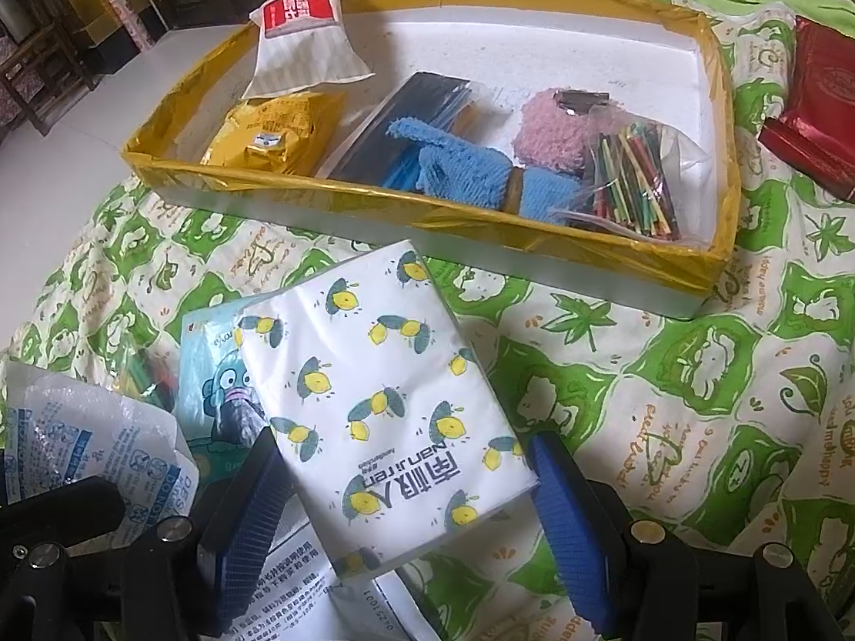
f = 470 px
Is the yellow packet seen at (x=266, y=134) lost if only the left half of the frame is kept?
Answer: No.
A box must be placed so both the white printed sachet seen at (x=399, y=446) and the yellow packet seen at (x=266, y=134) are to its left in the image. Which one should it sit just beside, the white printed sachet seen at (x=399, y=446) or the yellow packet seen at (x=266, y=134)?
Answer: The white printed sachet.
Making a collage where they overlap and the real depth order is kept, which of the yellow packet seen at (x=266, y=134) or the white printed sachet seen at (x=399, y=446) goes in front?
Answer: The white printed sachet.
